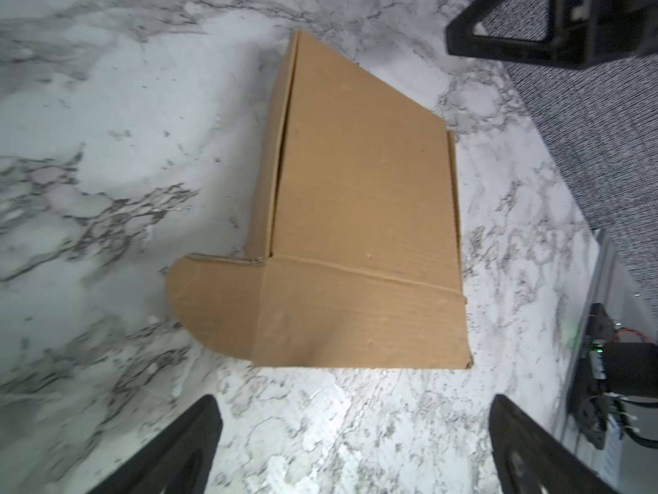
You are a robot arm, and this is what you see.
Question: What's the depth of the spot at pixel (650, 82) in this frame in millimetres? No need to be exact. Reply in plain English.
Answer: The spot at pixel (650, 82) is at a depth of 395 mm.

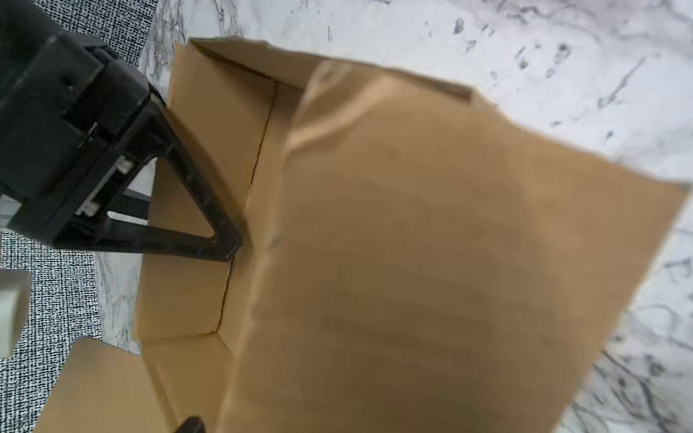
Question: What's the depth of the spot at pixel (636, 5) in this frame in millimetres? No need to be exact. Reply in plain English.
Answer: The spot at pixel (636, 5) is at a depth of 97 mm.

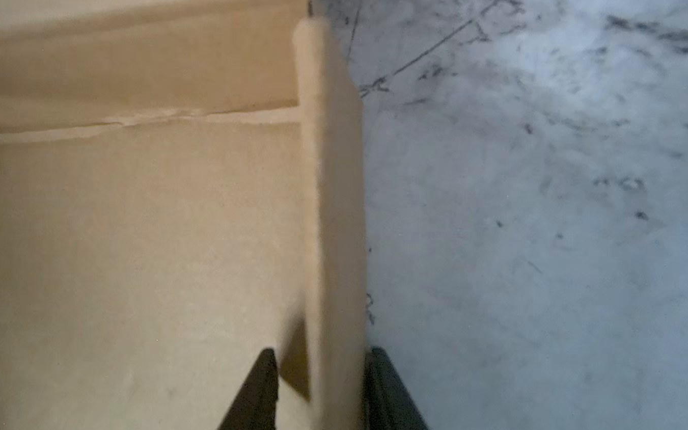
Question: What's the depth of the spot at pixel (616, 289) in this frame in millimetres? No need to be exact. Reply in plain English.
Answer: The spot at pixel (616, 289) is at a depth of 91 mm.

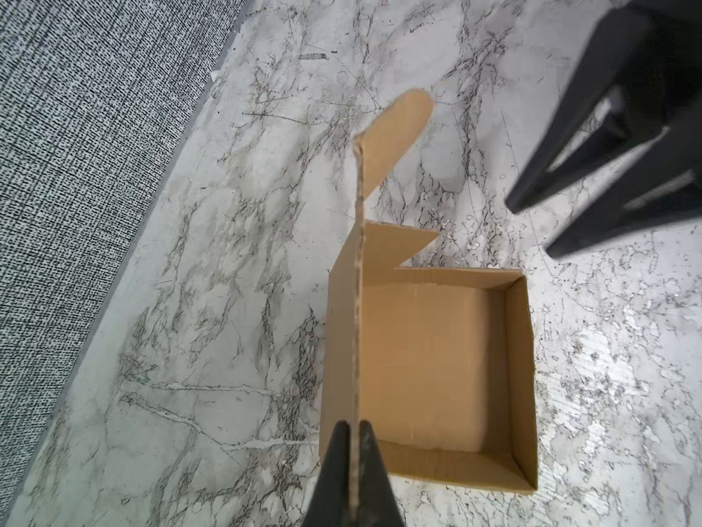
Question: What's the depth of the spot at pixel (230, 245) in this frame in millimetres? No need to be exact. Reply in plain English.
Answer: The spot at pixel (230, 245) is at a depth of 357 mm.

